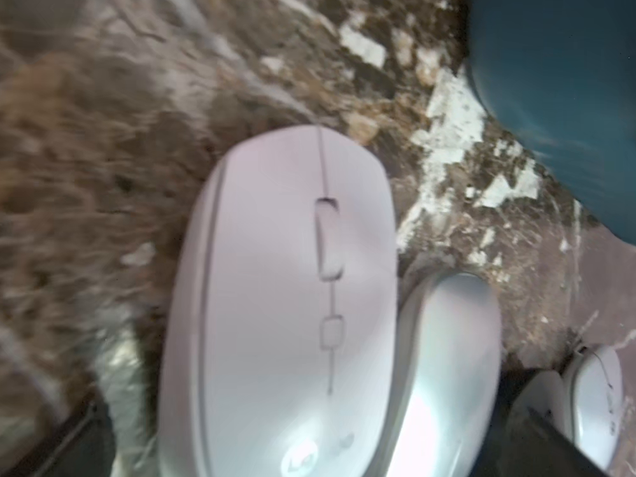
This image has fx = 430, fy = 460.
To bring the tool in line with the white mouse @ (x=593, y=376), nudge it right.
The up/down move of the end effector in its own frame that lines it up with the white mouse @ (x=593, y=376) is 4.5 inches down.
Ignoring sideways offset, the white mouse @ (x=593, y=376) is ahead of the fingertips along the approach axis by 4.4 inches.
